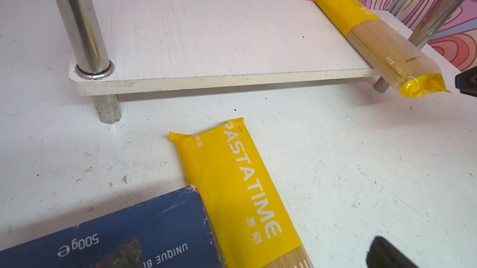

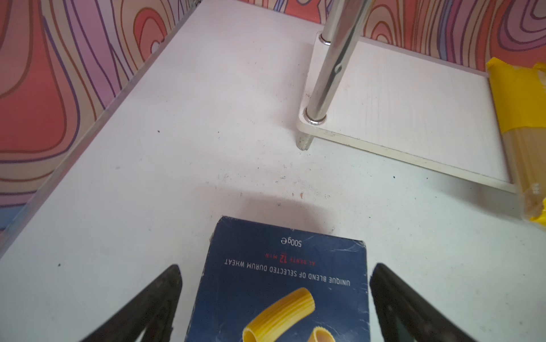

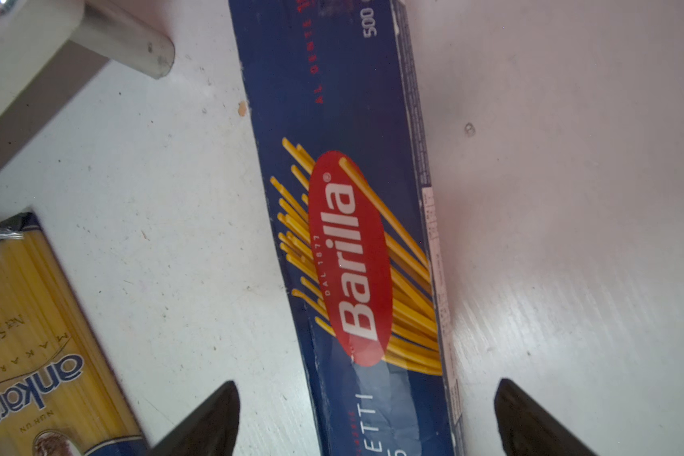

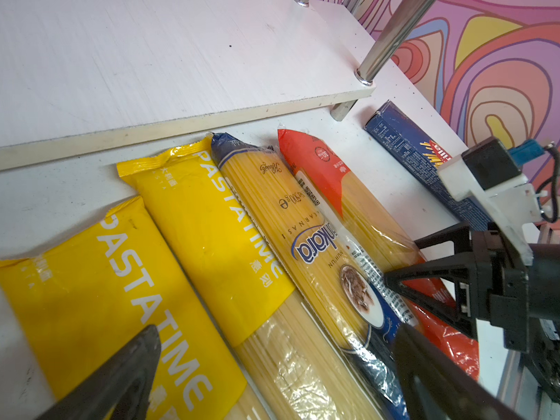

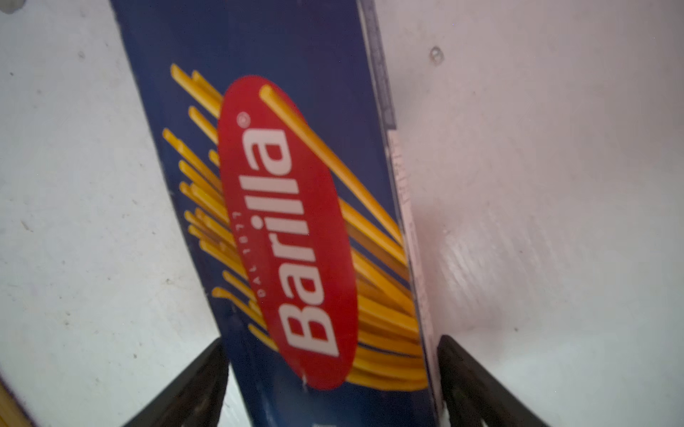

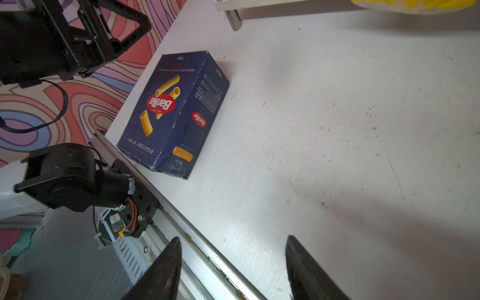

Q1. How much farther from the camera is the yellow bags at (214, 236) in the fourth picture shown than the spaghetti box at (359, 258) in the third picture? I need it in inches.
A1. 3 inches.

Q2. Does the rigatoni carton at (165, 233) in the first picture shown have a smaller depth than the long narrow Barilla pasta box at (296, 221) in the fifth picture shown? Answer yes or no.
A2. No.

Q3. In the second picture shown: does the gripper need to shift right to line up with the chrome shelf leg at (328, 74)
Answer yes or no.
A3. Yes.

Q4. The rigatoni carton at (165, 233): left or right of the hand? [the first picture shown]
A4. Left.

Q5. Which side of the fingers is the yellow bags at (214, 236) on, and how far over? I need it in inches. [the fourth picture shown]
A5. Left 2 inches.

